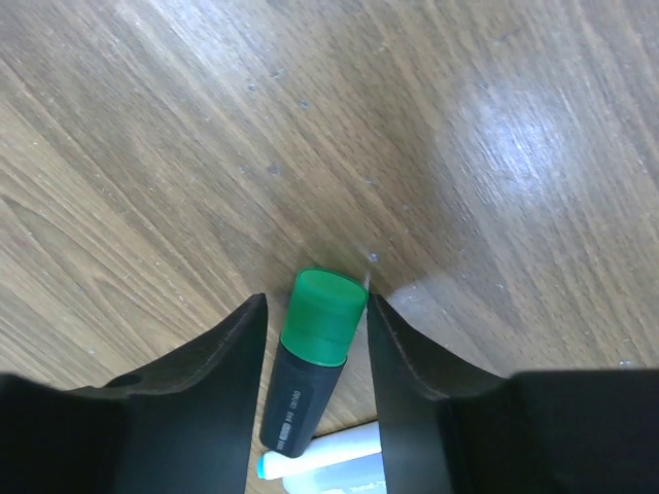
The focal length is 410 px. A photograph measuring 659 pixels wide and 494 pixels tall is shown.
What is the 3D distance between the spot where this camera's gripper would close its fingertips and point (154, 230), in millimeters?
66

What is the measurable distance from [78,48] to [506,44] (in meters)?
0.123

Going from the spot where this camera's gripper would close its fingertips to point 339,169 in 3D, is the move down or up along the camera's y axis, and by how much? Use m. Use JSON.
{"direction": "up", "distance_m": 0.045}

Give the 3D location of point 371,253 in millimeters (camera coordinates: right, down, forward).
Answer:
(14, 2, 143)

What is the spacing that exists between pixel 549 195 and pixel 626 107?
2.9 cm

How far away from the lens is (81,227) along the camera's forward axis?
0.514ft

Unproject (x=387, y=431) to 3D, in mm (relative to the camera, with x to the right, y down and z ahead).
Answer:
(13, 43, 94)

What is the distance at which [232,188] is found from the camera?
13.8 cm

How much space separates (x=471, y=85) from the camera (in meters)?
0.110

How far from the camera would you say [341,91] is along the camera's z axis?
0.116 meters

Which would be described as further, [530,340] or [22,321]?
[22,321]

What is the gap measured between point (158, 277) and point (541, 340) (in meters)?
0.152

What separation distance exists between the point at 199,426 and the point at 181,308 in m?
0.105

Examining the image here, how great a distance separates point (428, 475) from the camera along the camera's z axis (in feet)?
0.208

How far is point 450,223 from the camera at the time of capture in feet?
0.434

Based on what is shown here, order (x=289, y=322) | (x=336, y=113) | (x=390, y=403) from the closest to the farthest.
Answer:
(x=390, y=403) → (x=336, y=113) → (x=289, y=322)

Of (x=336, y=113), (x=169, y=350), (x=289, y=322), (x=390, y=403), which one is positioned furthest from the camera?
(x=169, y=350)

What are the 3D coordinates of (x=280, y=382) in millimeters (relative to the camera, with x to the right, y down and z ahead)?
(-20, 51, 156)

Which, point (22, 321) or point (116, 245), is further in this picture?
point (22, 321)

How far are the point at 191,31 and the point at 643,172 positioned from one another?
0.136 metres

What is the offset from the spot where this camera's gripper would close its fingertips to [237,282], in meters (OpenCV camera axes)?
(-0.031, -0.007, 0.010)

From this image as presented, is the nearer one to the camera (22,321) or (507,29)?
(507,29)

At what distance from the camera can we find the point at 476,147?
0.119 meters

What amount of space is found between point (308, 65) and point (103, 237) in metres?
0.105

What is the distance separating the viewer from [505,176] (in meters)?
0.122

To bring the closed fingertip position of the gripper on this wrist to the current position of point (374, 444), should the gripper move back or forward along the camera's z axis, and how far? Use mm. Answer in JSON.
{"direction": "forward", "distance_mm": 35}

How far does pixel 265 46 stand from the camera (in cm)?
11.3
